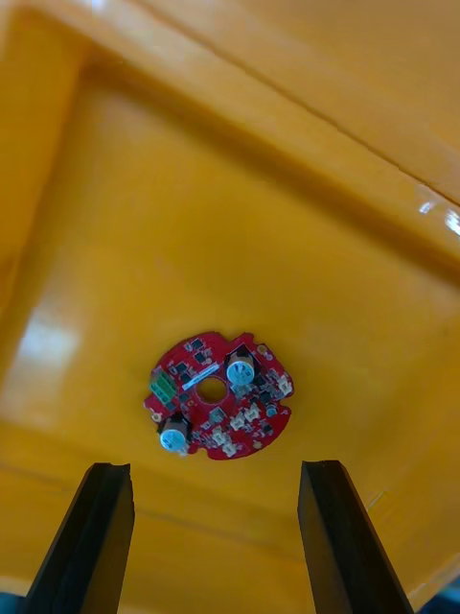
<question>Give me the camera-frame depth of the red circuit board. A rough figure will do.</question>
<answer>roughly 0.24 metres</answer>
